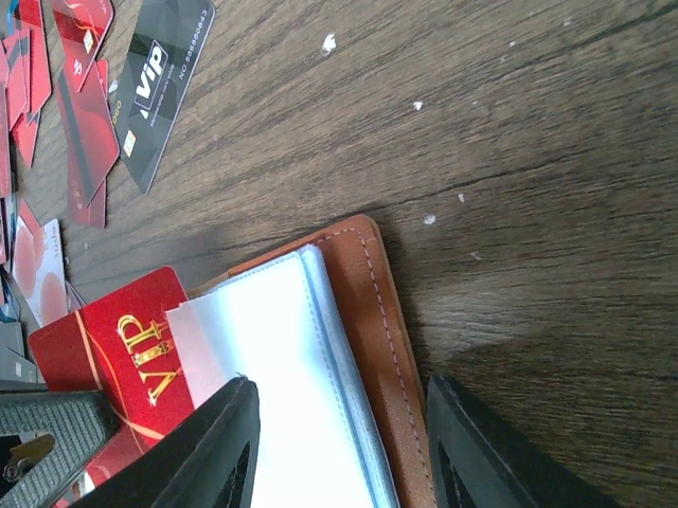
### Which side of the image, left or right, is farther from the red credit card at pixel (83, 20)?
right

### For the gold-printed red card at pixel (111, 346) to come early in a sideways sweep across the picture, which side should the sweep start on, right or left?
left

